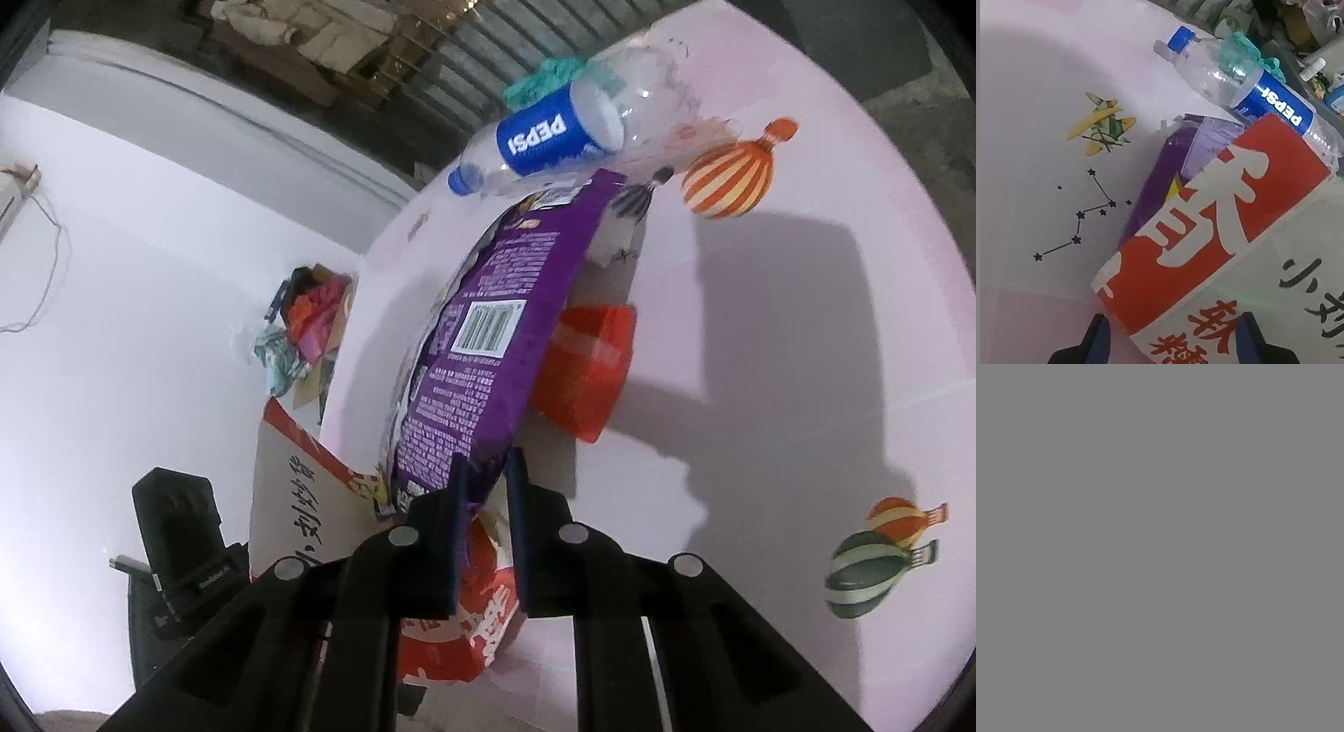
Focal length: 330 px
### What depth does the camera see the paper bag at (1336, 286) at (mm)?
107 millimetres.

### What's the depth to the spot at (1053, 215) (mm)?
195 millimetres.

### I need to know which is nearer the camera, the spot at (1092, 10) or the spot at (1010, 260).
The spot at (1010, 260).

### The spot at (1020, 336) vs the spot at (1073, 195): is the first one nearer the camera?
Yes.

### Which has the larger depth value, the spot at (1313, 197) or the spot at (1033, 89)?
The spot at (1033, 89).

